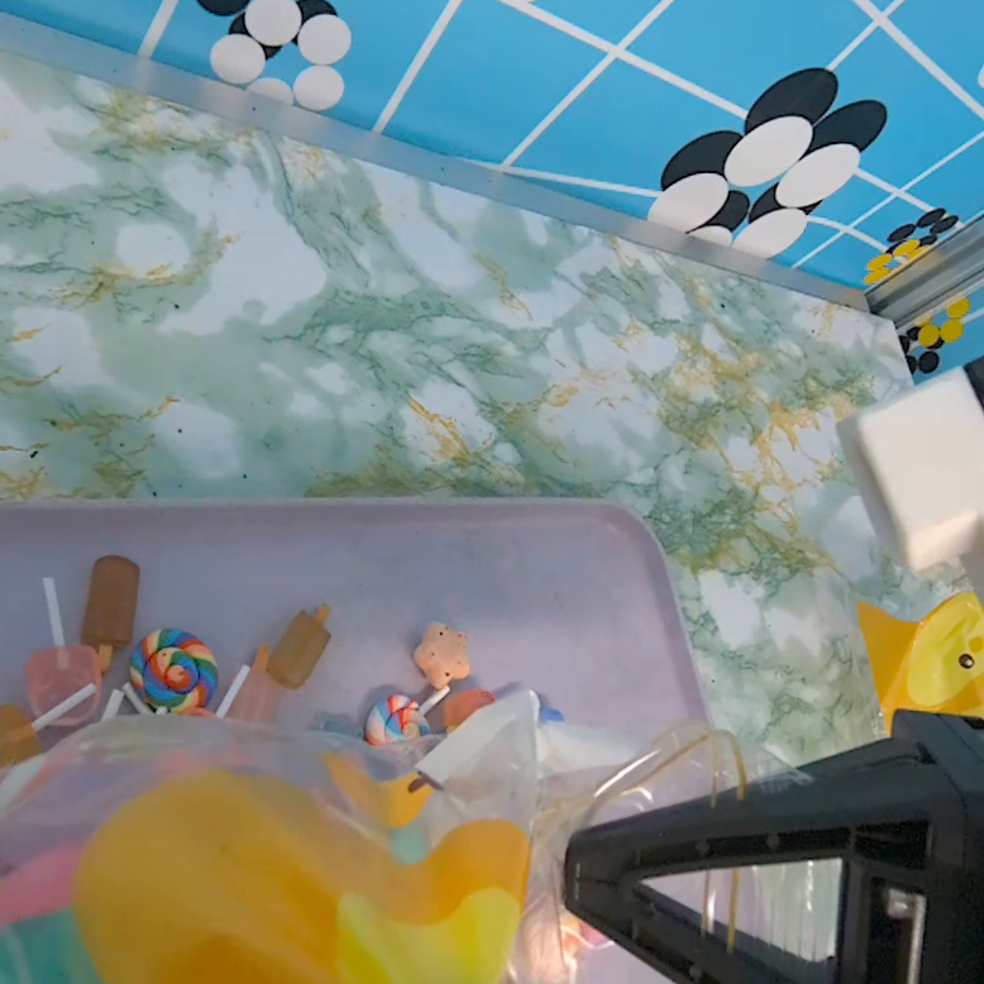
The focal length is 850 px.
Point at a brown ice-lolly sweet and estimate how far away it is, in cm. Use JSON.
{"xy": [108, 625], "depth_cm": 27.3}
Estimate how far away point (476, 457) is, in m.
0.40
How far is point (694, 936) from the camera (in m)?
0.19
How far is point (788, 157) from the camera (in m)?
0.56
